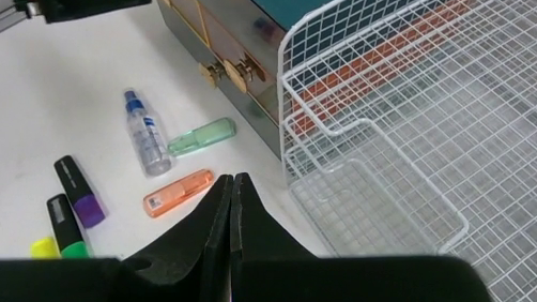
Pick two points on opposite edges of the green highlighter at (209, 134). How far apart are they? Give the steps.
Actual span ≈ 8.8 cm
Edge pixels: (168, 150), (235, 124)
Apparent span = √((235 - 168)² + (150 - 124)²) = 72 px
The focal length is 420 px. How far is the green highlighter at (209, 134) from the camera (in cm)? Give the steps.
Distance from the camera = focal length × actual span / apparent span = 420 × 8.8 / 72 = 51.3 cm
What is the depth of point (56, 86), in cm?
60.8
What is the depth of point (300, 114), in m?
0.346
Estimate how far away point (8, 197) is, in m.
0.514
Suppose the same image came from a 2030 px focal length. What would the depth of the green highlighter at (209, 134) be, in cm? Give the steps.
Distance from the camera = focal length × actual span / apparent span = 2030 × 8.8 / 72 = 248.1 cm
